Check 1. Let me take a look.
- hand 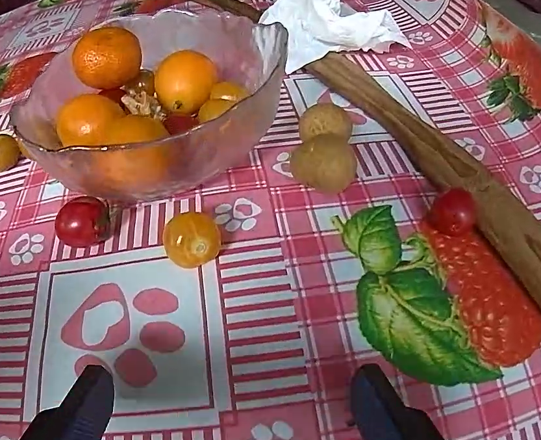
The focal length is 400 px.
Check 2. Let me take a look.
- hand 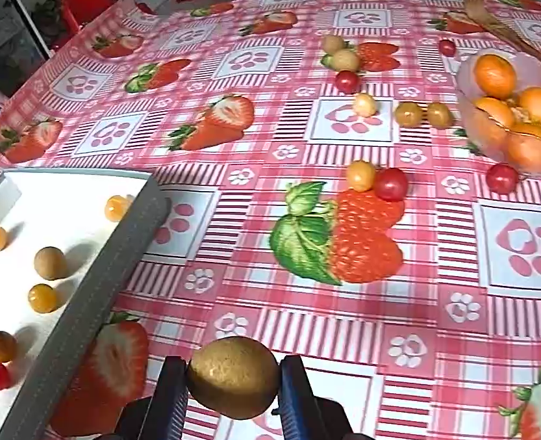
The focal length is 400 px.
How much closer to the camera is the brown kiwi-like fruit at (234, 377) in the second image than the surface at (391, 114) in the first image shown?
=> 3.7 in
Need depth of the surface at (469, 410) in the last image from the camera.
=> 6.3 in
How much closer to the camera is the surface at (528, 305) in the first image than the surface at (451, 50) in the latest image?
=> 9.1 in
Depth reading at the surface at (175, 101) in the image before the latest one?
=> 7.4 in
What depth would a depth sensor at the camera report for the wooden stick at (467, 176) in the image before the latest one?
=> 6.7 in
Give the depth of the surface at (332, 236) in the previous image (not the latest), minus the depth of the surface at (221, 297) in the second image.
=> -2.9 in
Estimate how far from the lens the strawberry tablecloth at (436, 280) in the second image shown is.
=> 8.3 in
